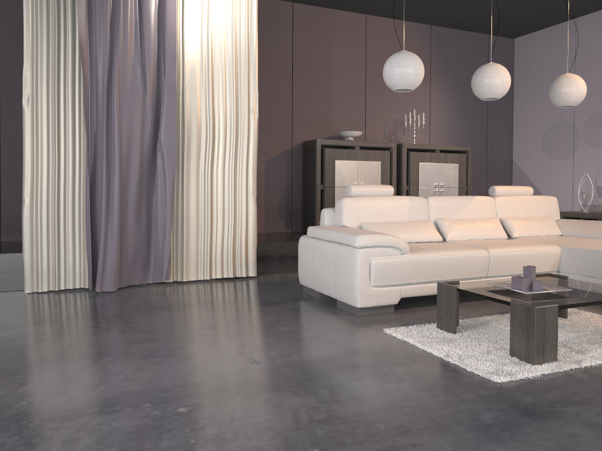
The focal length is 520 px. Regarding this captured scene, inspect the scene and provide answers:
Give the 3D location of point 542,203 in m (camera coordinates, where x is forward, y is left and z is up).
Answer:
(4.88, -2.26, -0.03)

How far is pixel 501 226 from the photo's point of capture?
4.49 m

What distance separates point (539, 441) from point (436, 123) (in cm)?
569

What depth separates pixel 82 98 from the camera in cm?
415

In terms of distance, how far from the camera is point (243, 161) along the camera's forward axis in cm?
469

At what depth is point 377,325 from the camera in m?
3.15

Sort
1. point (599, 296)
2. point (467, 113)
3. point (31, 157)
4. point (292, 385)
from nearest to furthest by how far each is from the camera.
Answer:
point (292, 385)
point (599, 296)
point (31, 157)
point (467, 113)

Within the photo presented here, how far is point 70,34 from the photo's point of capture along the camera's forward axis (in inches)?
161

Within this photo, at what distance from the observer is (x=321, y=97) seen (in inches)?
248

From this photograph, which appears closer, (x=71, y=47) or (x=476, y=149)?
(x=71, y=47)

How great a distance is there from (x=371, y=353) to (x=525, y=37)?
6299 mm

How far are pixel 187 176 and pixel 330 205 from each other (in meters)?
1.95

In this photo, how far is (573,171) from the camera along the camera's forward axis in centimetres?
665

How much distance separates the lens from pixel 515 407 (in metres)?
1.97

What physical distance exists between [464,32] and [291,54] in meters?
2.64

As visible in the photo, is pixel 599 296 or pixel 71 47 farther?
pixel 71 47

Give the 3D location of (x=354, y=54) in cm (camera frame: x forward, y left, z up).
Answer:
(646, -66, 180)

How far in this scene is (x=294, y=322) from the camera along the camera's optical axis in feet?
10.5

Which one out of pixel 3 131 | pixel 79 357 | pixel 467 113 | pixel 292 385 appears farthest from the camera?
pixel 467 113

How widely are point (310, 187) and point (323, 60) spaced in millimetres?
1576

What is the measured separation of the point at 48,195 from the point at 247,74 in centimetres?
194

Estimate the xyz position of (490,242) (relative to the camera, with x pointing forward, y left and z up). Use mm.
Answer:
(4089, -1484, -338)

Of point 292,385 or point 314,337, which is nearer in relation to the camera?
point 292,385
